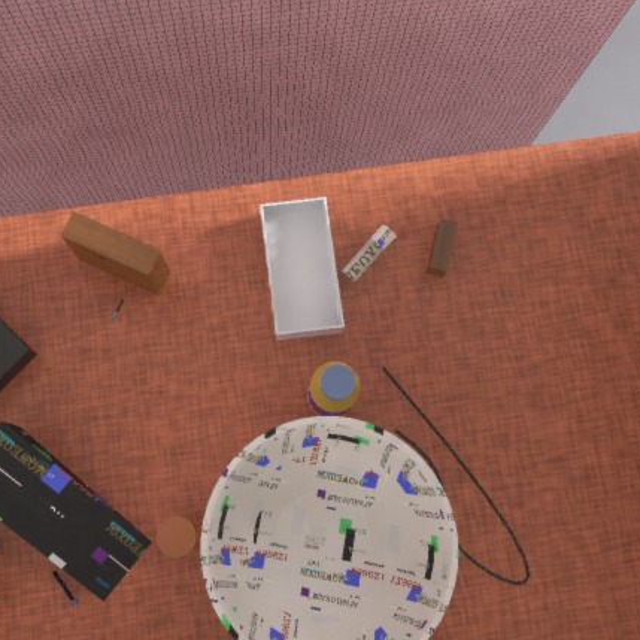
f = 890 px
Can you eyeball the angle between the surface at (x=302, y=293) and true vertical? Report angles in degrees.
90
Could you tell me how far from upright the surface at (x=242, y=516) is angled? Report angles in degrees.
38
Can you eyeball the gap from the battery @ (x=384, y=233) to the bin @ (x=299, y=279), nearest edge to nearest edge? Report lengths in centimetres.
0.7
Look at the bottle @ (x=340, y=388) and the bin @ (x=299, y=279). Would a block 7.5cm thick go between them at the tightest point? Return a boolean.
false
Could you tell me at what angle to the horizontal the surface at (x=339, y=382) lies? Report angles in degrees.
0
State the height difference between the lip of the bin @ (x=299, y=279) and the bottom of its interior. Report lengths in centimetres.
2.9
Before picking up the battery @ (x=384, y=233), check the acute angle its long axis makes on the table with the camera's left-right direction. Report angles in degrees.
50
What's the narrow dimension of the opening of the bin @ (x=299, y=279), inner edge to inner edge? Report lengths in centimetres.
6.1
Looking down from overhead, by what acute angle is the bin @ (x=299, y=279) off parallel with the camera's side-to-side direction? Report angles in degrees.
82
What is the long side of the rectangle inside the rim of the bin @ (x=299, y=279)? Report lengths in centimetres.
12.8
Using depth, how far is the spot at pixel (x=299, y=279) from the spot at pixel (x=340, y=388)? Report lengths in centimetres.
16.0
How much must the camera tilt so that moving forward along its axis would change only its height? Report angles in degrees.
12
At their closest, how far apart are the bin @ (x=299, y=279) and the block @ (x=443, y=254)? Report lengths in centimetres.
9.2
